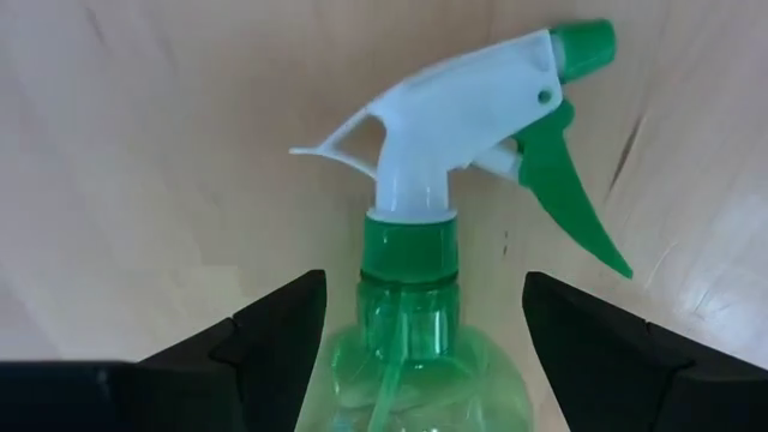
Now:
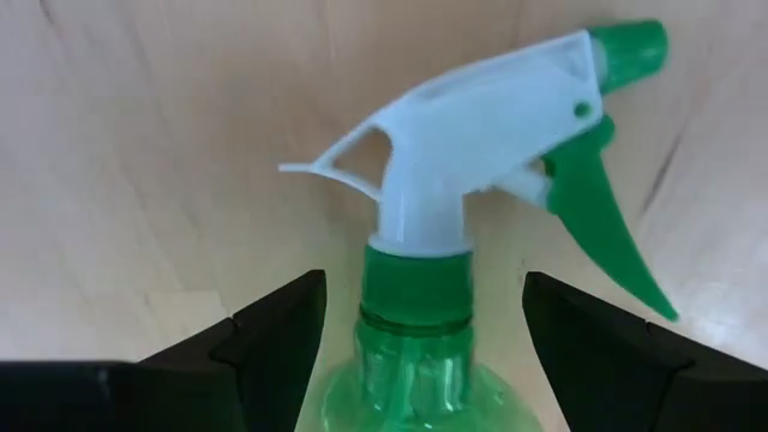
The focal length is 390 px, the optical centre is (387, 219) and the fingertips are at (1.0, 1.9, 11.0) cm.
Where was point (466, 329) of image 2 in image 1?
[452, 285]
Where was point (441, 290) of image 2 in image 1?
[429, 252]
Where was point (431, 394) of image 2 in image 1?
[422, 340]
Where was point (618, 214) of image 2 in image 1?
[581, 191]
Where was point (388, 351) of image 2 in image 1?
[385, 304]
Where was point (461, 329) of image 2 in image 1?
[447, 285]
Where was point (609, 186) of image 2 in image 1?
[571, 162]
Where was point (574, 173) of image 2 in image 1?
[540, 150]
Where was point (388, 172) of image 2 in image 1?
[382, 152]
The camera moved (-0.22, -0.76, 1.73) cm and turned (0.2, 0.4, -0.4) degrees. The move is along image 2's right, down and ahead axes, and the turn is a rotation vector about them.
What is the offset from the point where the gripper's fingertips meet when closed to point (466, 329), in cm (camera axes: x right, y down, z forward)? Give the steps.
In image 1: (452, 285)
Lens distortion: small
Corrected for the turn = (452, 285) rotated by (-0.2, -0.4, 0.4) degrees = (449, 287)
Shift in y = 287 - 329 = -42 px
Pixels from centre = 287 - 219 = 68 px
Depth = (focal length · move down - pixels from centre · move ahead) / shift = (390 · (-0.76) - 68 · 1.73) / (-42) = (-296.4 - 117.64) / (-42) = -414.04 / (-42) = 9.9 cm
Right of the camera = (x - centre x) · depth / focal length = (466 - 387) · 9.9 / 390 = 2.0 cm
Down from the camera = (y - centre y) · depth / focal length = (329 - 219) · 9.9 / 390 = 2.8 cm
From the fingertips = (right, down, depth) - fingertips = (2.0, 2.8, 9.9) - (1.0, 1.9, 11.0) = (1.0, 0.9, -1.1) cm
Between the fingers? yes
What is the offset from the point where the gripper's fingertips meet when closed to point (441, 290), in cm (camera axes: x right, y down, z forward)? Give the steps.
In image 1: (429, 252)
Lens distortion: small
Corrected for the turn = (429, 252) rotated by (-0.2, -0.4, 0.4) degrees = (426, 254)
Shift in y = 254 - 290 = -36 px
Pixels from centre = 254 - 219 = 35 px
Depth = (focal length · move down - pixels from centre · move ahead) / shift = (390 · (-0.76) - 35 · 1.73) / (-36) = (-296.4 - 60.55) / (-36) = -356.95 / (-36) = 9.9 cm
Right of the camera = (x - centre x) · depth / focal length = (441 - 387) · 9.9 / 390 = 1.4 cm
Down from the camera = (y - centre y) · depth / focal length = (290 - 219) · 9.9 / 390 = 1.8 cm
From the fingertips = (right, down, depth) - fingertips = (1.4, 1.8, 9.9) - (1.0, 1.9, 11.0) = (0.4, -0.1, -1.1) cm
Between the fingers? yes
